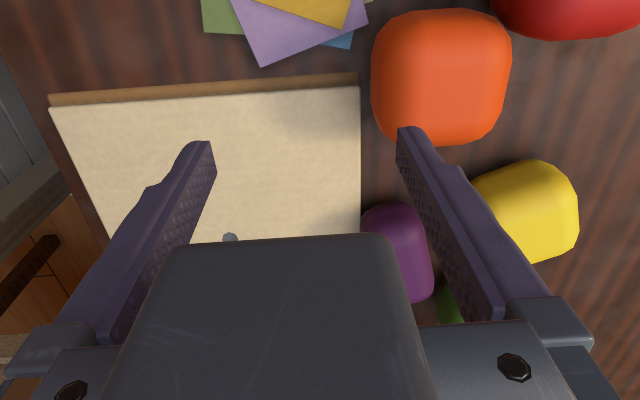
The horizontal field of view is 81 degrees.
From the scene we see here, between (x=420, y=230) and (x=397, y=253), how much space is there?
0.097 ft

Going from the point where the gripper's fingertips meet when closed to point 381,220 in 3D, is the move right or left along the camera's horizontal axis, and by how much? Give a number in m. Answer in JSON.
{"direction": "right", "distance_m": 0.064}

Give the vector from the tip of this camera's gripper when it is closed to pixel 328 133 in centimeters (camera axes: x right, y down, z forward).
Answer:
(1.4, -3.6, 15.9)

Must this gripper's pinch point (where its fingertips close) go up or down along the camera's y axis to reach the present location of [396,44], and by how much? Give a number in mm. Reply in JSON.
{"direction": "up", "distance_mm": 75}

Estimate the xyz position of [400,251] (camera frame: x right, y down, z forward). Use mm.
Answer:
(73, 47, 339)

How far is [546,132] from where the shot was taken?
34.4cm

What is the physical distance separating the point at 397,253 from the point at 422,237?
0.090 feet

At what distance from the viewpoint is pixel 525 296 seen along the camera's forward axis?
3.14 inches

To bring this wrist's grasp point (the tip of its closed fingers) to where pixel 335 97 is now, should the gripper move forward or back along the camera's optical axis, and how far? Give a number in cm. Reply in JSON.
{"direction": "forward", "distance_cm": 14.1}

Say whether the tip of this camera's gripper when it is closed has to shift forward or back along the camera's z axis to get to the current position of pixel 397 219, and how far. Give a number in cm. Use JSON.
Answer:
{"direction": "forward", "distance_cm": 17.4}

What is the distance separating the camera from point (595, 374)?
0.066 metres

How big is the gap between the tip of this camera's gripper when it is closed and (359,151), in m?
0.176

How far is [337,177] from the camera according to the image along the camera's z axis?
350 mm

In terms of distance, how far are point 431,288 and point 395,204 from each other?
9.5cm

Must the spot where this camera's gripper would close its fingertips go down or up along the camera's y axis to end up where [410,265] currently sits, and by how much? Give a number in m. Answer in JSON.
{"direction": "down", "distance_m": 0.083}

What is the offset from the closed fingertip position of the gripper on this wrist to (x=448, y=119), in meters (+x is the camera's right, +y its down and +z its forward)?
(0.092, -0.032, 0.081)

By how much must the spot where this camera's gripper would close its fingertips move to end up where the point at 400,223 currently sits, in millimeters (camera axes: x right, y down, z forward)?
(79, 43, 171)

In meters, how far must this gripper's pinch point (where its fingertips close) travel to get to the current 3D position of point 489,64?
0.143

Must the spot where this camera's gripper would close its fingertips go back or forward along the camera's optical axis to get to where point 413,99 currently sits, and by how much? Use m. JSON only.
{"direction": "forward", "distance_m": 0.075}

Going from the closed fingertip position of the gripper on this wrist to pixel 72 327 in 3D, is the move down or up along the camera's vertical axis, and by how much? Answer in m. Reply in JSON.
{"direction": "down", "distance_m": 0.048}
